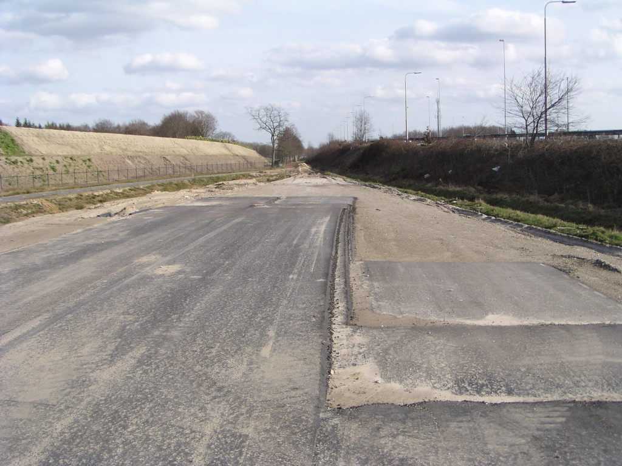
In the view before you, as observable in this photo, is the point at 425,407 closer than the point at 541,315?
Yes

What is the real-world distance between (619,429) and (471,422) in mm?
1232

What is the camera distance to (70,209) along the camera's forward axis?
91.4 feet

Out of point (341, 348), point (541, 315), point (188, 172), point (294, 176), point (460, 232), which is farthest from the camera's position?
point (188, 172)

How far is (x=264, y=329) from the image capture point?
660 centimetres

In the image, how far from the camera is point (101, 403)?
15.3 feet

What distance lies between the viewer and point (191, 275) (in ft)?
31.5

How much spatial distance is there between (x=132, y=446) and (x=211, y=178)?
5571cm

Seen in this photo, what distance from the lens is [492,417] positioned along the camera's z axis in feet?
14.4

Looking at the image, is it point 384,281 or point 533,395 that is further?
point 384,281

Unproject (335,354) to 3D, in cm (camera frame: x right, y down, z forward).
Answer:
(29, 145, 582)

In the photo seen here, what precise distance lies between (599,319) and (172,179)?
49.8 metres

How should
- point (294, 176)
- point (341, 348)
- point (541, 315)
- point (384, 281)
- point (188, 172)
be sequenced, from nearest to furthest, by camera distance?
point (341, 348)
point (541, 315)
point (384, 281)
point (294, 176)
point (188, 172)

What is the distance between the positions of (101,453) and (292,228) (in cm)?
1216

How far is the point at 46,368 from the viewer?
5445 millimetres

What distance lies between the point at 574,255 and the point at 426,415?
8735 millimetres

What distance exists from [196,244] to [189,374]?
315 inches

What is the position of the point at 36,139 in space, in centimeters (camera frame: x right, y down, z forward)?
(-3158, -1081, 5619)

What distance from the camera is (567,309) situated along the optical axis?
7.40 m

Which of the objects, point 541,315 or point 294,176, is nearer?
point 541,315

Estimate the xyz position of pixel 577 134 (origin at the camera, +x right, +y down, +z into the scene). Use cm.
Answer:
(1802, -666, 3294)

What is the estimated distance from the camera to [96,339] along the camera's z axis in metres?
6.28

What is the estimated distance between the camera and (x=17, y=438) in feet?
13.4
